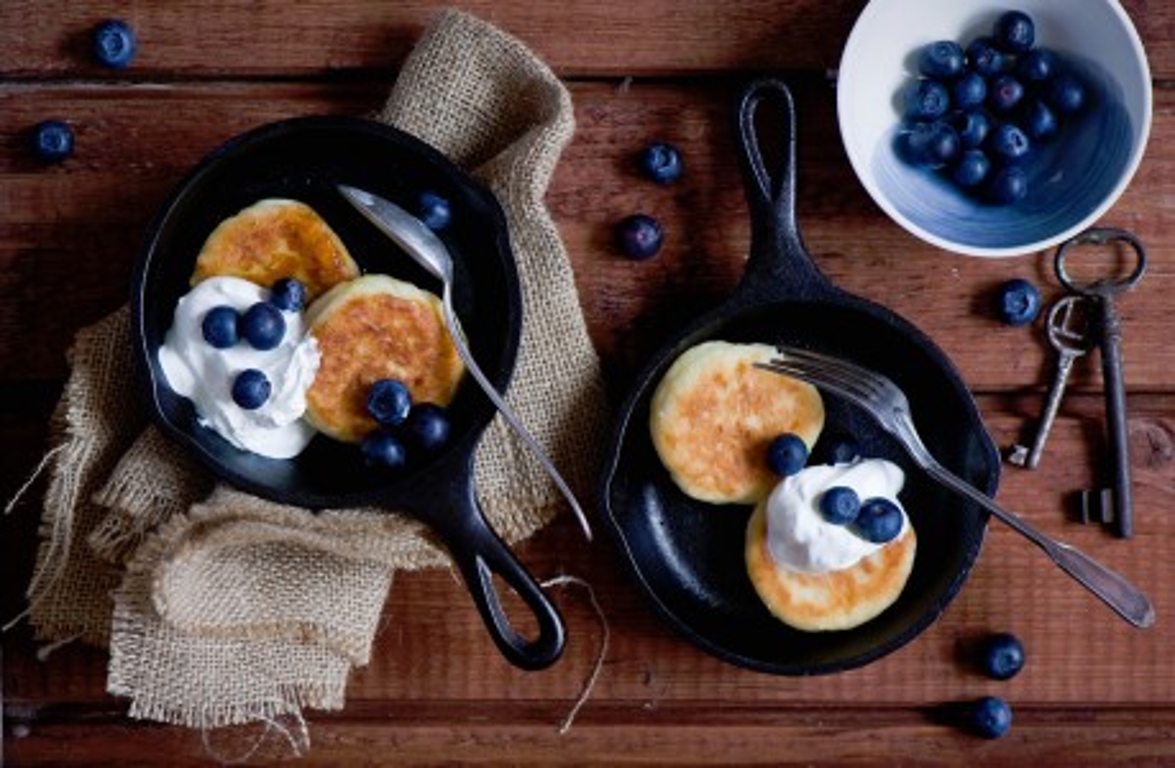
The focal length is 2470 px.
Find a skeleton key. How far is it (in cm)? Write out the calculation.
Pixel: (1109, 359)
Edges: (1099, 229), (1125, 536)
Size in the image = sqrt((1125 - 1099)^2 + (536 - 229)^2) = 308 px
True size ≈ 12.9 cm
Depth = focal length * true size / size in the image = 2470 * 12.9 / 308 = 103.5 cm
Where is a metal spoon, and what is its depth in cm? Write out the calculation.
Pixel: (444, 272)
Edges: (344, 185), (590, 538)
Size in the image = sqrt((590 - 344)^2 + (538 - 185)^2) = 430 px
True size ≈ 17.4 cm
Depth = focal length * true size / size in the image = 2470 * 17.4 / 430 = 99.9 cm
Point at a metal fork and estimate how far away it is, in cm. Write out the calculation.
Pixel: (907, 433)
Edges: (779, 346), (1153, 623)
Size in the image = sqrt((1153 - 779)^2 + (623 - 346)^2) = 465 px
True size ≈ 18.9 cm
Depth = focal length * true size / size in the image = 2470 * 18.9 / 465 = 100.4 cm
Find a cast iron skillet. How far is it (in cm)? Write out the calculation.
Pixel: (712, 536)
Edges: (784, 85), (784, 674)
Size in the image = 674 - 85 = 589 px
True size ≈ 24.6 cm
Depth = focal length * true size / size in the image = 2470 * 24.6 / 589 = 103.2 cm
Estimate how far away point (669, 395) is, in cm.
100.5
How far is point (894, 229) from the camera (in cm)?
104.5
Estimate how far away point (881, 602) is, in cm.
101.6
